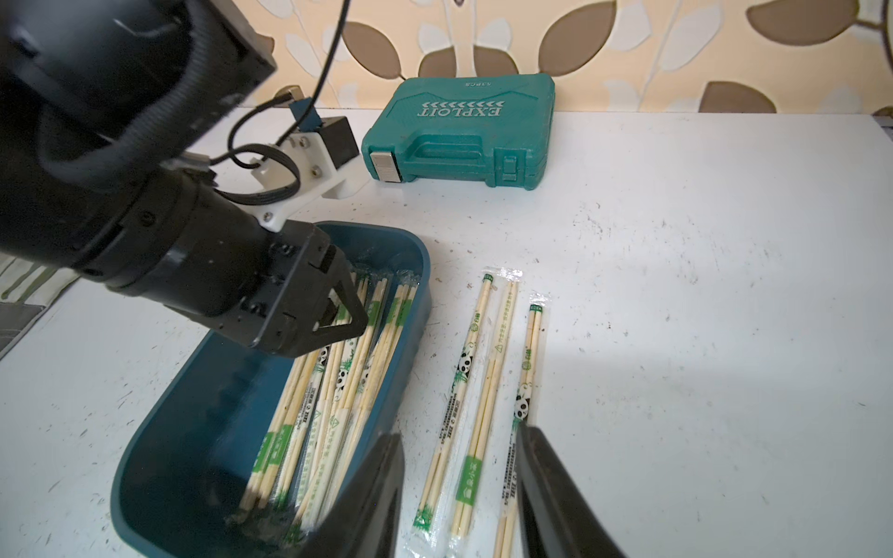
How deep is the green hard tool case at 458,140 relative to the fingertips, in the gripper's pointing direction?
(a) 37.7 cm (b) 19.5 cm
a
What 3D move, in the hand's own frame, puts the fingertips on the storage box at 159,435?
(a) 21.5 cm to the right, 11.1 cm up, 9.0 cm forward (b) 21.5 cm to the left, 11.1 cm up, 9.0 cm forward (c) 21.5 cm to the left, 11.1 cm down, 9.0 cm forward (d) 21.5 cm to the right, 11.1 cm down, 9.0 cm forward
c
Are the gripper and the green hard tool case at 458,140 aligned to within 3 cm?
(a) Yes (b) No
b
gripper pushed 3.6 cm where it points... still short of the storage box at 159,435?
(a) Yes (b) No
a
